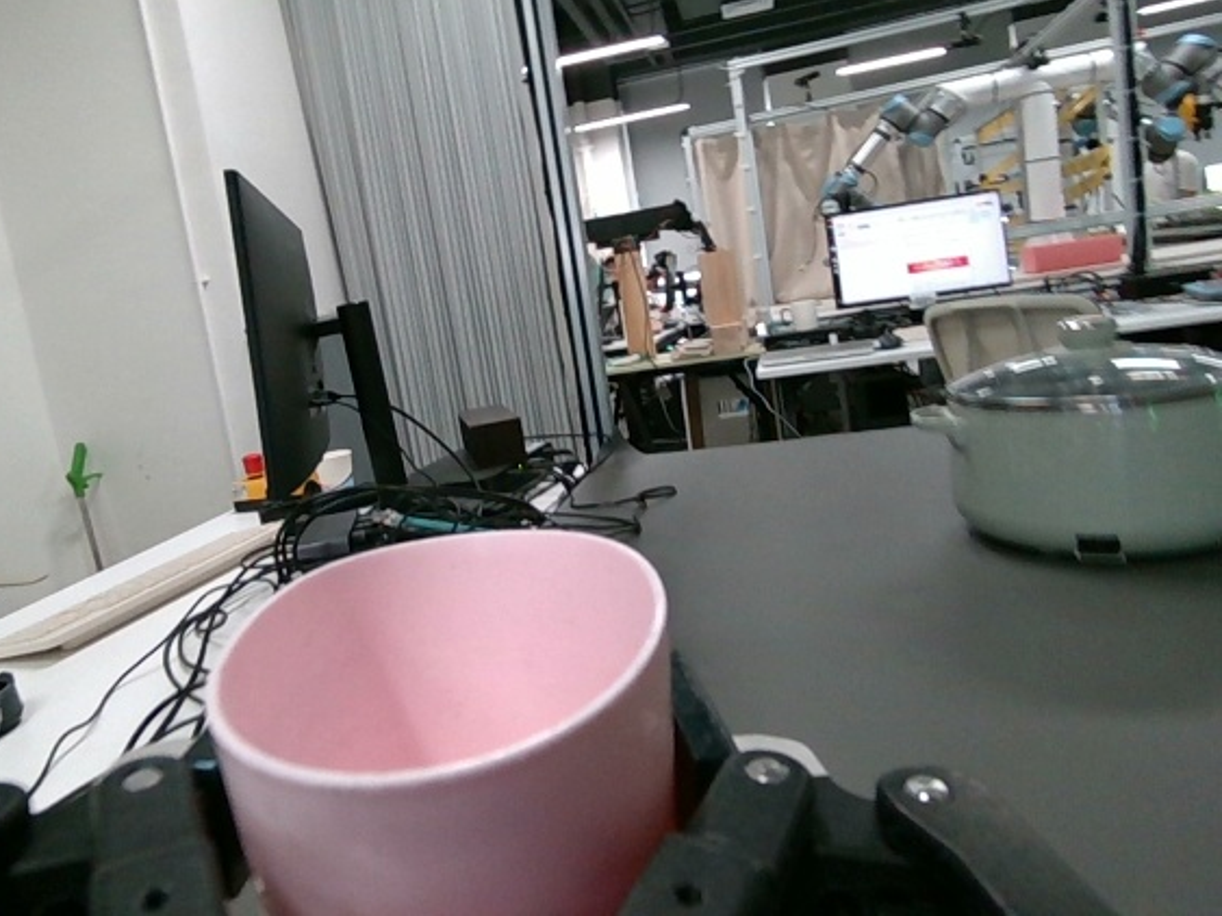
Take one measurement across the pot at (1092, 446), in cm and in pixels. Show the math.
Real span ≈ 21.0 cm
Opposite edges: (1066, 320), (1066, 552)
Apparent span = 552 − 320 = 232 px
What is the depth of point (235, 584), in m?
1.022
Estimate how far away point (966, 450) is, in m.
0.771
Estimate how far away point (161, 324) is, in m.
2.372
